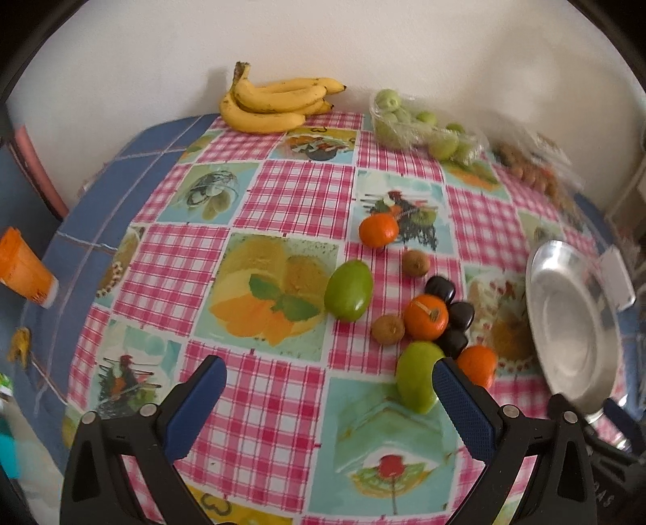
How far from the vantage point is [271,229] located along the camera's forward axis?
0.25 metres

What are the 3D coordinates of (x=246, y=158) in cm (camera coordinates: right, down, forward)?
(-11.6, -18.0, 30.9)

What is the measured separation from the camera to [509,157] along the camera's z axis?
33.3 centimetres

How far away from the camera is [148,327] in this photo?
194mm

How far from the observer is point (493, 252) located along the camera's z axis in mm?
244

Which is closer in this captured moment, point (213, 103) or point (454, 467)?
point (454, 467)

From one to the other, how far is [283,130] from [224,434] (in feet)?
1.34

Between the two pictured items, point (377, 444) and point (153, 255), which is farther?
point (153, 255)

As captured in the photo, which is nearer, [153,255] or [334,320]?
[334,320]

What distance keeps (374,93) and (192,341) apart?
444 millimetres

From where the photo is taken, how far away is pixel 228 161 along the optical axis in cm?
30.9

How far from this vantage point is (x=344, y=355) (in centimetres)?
19.1

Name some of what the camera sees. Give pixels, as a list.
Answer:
- pale wall (363, 40)

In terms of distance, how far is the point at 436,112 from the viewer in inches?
13.37

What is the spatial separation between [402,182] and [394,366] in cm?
22.4

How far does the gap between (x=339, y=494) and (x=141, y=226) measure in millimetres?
366

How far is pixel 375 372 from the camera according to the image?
18.4 cm

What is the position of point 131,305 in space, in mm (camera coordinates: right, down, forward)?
(-210, 23, 204)
